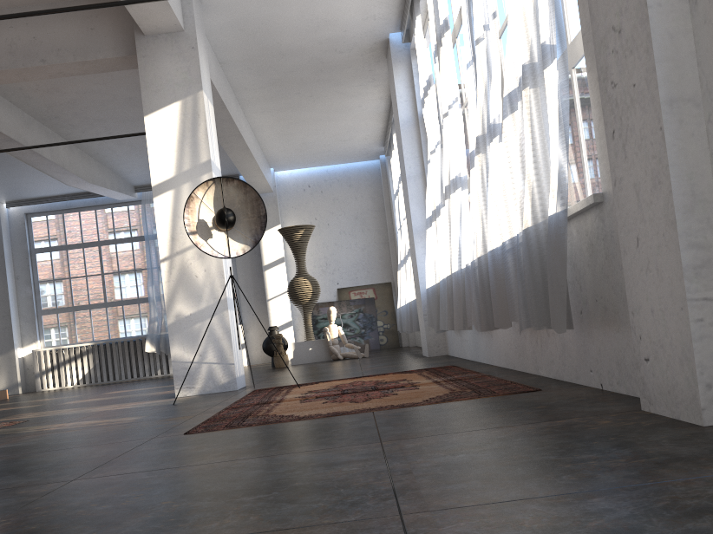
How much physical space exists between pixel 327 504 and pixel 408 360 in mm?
7409

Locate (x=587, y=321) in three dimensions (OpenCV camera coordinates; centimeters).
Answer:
(110, 26, 365)

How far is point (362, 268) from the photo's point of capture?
1625cm

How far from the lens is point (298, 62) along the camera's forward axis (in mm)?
10119

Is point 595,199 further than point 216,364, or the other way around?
point 216,364

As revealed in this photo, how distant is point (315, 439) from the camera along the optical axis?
299 cm

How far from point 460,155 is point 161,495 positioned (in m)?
4.77

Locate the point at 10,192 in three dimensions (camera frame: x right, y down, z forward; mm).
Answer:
(-6777, -1463, 15214)

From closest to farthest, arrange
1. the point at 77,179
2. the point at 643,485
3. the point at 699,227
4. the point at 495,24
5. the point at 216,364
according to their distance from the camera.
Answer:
the point at 643,485 < the point at 699,227 < the point at 495,24 < the point at 216,364 < the point at 77,179

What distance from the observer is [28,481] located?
2.80m

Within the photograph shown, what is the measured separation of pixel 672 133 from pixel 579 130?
5.00ft

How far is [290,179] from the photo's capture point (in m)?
16.4

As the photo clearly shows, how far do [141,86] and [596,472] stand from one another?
6614 millimetres

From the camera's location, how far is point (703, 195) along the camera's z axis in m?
2.29

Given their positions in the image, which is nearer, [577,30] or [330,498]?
[330,498]

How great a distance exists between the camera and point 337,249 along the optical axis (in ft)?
53.4

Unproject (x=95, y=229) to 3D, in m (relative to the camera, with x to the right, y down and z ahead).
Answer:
(-5.48, -0.79, 16.27)

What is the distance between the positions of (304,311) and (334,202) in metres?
4.02

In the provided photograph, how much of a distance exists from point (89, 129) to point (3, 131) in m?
2.01

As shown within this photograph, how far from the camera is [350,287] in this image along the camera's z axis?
16213mm

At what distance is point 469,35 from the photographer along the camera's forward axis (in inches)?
218

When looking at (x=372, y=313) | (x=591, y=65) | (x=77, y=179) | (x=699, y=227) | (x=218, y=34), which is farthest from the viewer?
(x=372, y=313)

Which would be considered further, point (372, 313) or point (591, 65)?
point (372, 313)
